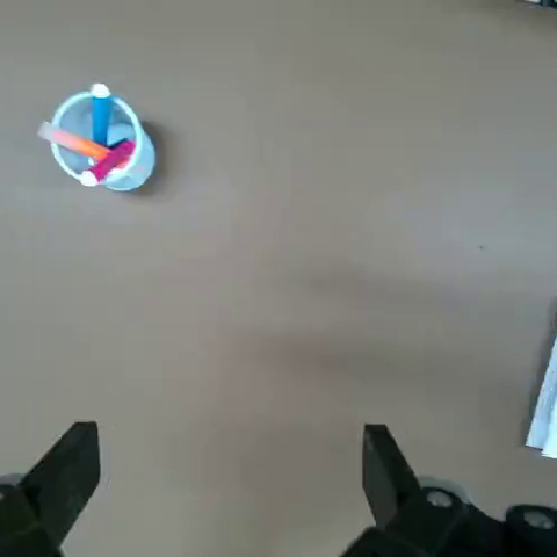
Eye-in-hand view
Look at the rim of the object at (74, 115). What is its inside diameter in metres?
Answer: about 0.081 metres
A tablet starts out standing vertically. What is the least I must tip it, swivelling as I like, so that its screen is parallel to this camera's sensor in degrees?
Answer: about 82°
